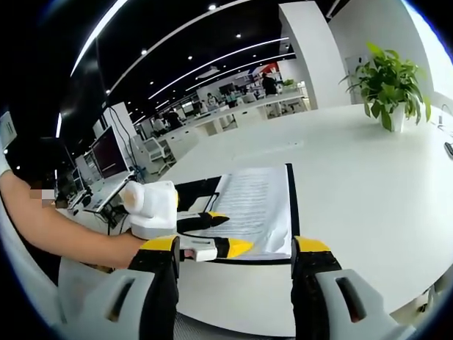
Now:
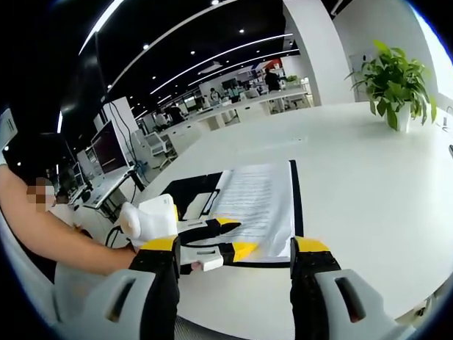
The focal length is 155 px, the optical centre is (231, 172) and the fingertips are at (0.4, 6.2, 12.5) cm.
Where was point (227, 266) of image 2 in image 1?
[227, 264]
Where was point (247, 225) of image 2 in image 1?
[245, 224]
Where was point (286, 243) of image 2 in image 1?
[284, 241]
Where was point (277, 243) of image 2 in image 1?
[274, 240]
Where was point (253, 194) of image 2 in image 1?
[250, 195]
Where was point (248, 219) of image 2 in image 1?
[245, 219]
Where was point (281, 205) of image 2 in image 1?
[277, 205]
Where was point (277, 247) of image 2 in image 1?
[275, 244]
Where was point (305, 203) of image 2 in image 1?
[302, 204]
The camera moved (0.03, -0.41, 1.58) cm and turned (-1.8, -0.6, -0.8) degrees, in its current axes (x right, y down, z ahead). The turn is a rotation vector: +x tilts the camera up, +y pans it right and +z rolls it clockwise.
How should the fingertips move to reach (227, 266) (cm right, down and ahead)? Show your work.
In image 1: (227, 264)
Lens distortion: too large to triangulate
Estimated depth ≈ 22.8 cm
Right of the camera ≈ -0.7 cm
Down from the camera ≈ 15.9 cm
From the fingertips = (right, down, depth) - fingertips = (-0.7, 15.9, 22.8) - (0.4, 6.2, 12.5) = (-1.1, 9.7, 10.3) cm
Between the fingers? no
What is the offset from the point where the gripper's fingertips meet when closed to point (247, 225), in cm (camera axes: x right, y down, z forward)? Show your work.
In image 1: (245, 224)
Lens distortion: small
Corrected for the turn = (245, 224) rotated by (1.8, 0.6, 0.8) degrees = (246, 219)
Shift in y = 219 - 225 = -6 px, too small to triangulate
Estimated depth ≈ 28.1 cm
Right of the camera ≈ 3.1 cm
Down from the camera ≈ 10.1 cm
From the fingertips = (right, down, depth) - fingertips = (3.1, 10.1, 28.1) - (0.4, 6.2, 12.5) = (2.7, 3.9, 15.6) cm
Between the fingers? no
